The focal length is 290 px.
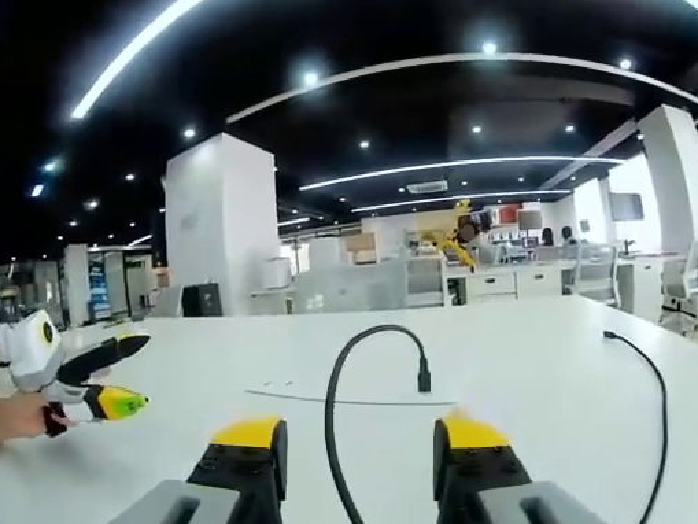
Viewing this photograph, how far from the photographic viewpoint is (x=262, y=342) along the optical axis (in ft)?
2.270

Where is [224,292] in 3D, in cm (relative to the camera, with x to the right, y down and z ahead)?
(-129.7, 30.7, 280.5)

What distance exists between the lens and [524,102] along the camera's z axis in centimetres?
289.9

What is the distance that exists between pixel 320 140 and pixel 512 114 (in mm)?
2869

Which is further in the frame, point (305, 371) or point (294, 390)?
point (305, 371)

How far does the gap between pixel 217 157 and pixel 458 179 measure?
450.0 cm

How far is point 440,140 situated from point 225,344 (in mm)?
4580

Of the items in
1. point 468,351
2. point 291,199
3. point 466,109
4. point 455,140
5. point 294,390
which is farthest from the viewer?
point 291,199

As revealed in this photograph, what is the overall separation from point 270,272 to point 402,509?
2.721 meters

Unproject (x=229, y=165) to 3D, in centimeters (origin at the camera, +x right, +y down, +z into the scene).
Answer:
(-132.0, -108.4, 290.0)

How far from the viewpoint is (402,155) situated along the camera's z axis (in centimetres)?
479.1

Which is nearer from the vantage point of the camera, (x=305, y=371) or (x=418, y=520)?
(x=418, y=520)

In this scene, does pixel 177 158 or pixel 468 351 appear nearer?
pixel 468 351

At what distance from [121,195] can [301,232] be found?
377.4 cm

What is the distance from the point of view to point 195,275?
2.923 meters

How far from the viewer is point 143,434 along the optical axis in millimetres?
243

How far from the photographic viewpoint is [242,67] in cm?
218.7

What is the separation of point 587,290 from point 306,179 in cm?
490.0

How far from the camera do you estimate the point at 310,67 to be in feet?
7.828

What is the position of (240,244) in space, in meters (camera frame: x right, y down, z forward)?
(-1.181, -0.196, 3.011)

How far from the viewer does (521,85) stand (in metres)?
2.544

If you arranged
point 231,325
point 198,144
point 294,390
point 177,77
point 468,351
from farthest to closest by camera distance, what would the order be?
1. point 198,144
2. point 177,77
3. point 231,325
4. point 468,351
5. point 294,390

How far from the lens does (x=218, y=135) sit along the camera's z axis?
277.8 centimetres
